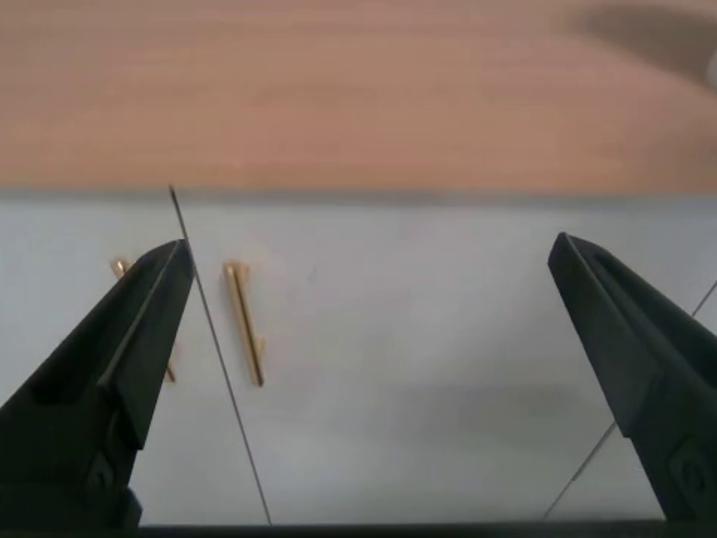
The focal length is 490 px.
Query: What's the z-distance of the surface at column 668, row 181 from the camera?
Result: About 28.9 cm.
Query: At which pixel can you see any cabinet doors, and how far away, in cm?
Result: column 460, row 344, 42.1 cm
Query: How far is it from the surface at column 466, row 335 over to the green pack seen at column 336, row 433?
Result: Green pack not visible.
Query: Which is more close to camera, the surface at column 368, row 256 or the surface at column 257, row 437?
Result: The surface at column 368, row 256.
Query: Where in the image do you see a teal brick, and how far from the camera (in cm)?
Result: No teal brick visible.
